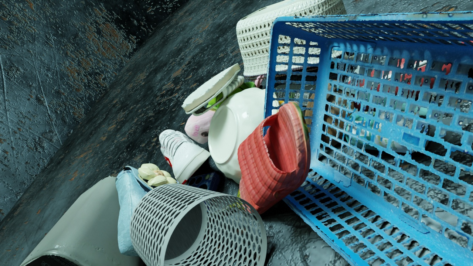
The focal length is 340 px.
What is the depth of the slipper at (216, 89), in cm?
72.3
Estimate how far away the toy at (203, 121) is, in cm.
82.4
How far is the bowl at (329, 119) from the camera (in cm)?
55.5
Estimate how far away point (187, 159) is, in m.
0.694
